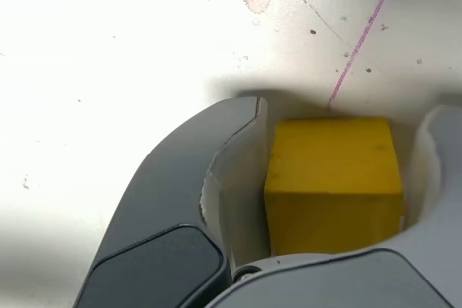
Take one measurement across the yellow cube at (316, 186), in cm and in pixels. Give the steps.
Real size: about 3.9 cm
Opposite edges: (265, 188), (400, 183)
Apparent size = sqrt((400 - 265)^2 + (188 - 183)^2) = 135 px
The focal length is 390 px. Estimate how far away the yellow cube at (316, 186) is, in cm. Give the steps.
Depth = focal length * real size / apparent size = 390 * 3.9 / 135 = 11.3 cm
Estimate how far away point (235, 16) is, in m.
0.13
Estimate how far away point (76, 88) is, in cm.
15.2
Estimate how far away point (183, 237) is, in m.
0.07
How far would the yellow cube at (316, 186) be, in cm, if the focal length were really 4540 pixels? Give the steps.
Depth = focal length * real size / apparent size = 4540 * 3.9 / 135 = 131.2 cm
